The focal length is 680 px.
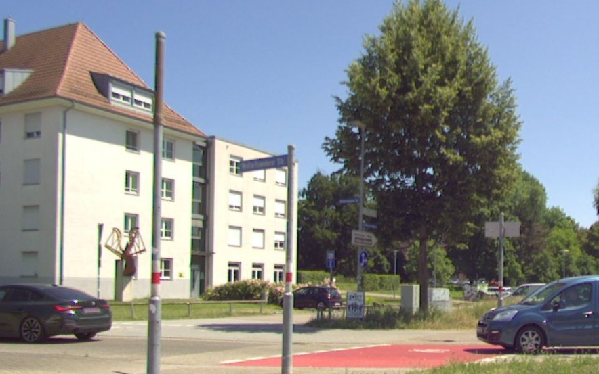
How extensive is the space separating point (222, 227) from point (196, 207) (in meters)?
3.05

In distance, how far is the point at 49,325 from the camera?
17126 millimetres

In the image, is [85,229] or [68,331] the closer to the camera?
[68,331]

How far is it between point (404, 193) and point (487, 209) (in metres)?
3.19

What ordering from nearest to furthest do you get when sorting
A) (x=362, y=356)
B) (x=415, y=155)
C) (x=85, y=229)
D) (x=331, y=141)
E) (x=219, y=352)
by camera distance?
(x=362, y=356), (x=219, y=352), (x=415, y=155), (x=331, y=141), (x=85, y=229)

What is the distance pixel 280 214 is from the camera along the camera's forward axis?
59.2 metres

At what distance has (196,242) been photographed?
2035 inches

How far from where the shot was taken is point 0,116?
1816 inches

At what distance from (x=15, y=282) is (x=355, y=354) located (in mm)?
34020

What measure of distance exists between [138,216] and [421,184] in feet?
85.8

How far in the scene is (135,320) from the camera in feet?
55.3

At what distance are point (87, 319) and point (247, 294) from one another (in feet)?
95.7

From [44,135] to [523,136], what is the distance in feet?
103

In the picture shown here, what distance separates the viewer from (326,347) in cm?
1777

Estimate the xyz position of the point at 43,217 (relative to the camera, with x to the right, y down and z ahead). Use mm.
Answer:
(-14894, 1948, 43416)

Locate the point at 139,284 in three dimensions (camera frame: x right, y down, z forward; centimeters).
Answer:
(-1032, 630, 4638)

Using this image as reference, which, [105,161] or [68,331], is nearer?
[68,331]

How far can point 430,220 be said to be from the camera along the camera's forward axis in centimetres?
2558

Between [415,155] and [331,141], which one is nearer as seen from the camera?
[415,155]

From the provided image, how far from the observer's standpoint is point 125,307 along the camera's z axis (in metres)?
16.7

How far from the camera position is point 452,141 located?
23.2 meters

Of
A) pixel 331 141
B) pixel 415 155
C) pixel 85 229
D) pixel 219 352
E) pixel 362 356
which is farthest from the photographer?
pixel 85 229

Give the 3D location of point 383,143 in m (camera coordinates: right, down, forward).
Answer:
(3.02, -1.51, 24.19)
